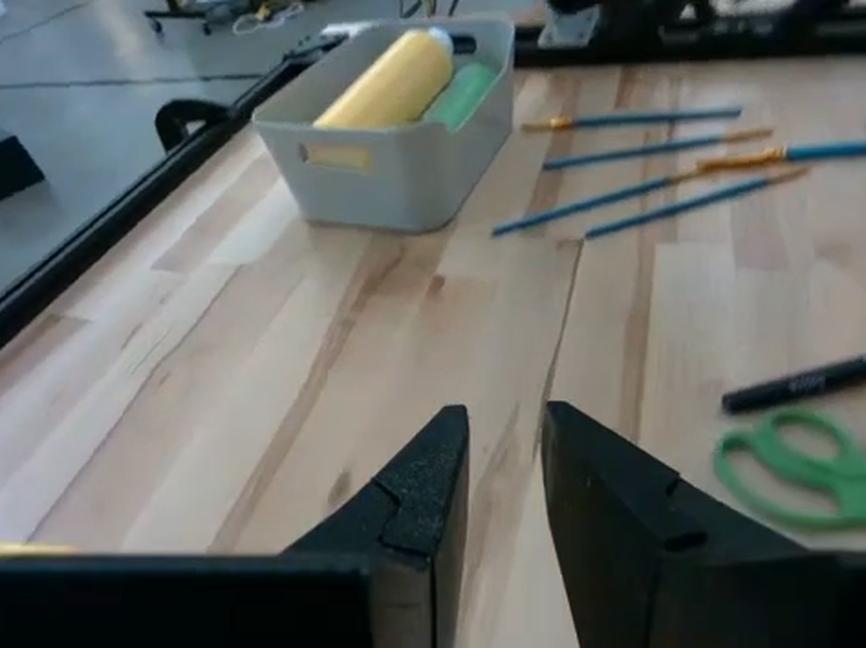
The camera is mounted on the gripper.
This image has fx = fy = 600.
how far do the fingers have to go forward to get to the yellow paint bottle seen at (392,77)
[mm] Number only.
358

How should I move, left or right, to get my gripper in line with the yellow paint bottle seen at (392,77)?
left

